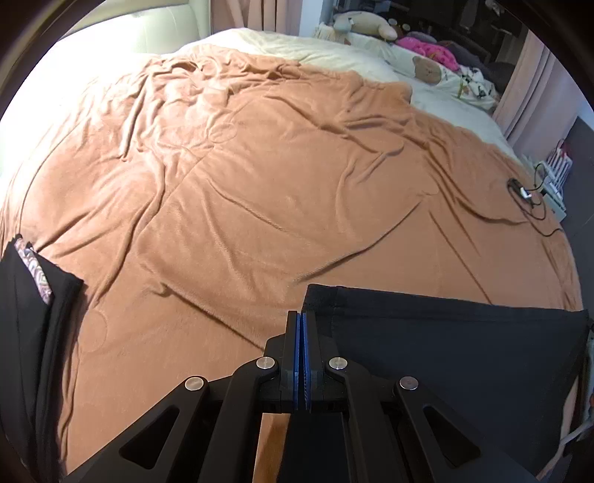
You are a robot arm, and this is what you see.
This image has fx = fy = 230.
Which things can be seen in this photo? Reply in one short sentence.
A bed with a wrinkled covering, dark folded cloths, soft toys, curtains, a cable and part of a black gripper are in view.

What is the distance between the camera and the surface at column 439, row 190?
about 36.1cm

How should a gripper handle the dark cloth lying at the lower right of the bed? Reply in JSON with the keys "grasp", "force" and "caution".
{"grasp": "pinch a free edge or corner of the cloth", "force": "gentle but firm enough to stop it slipping", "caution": "lift slowly and avoid catching the bedding underneath"}

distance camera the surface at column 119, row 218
about 25.1cm

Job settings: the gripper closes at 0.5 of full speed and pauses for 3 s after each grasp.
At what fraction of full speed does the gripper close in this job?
0.5 of full speed

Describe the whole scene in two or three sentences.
The camera looks across a bed covered by a wrinkled, brownish-orange blanket, with dark cloth at the lower left and lower right. Soft toys and other bedding are gathered at the far end, near curtains. Part of a black gripper shows at the bottom of the view.

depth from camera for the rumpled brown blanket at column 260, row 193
about 30.3cm

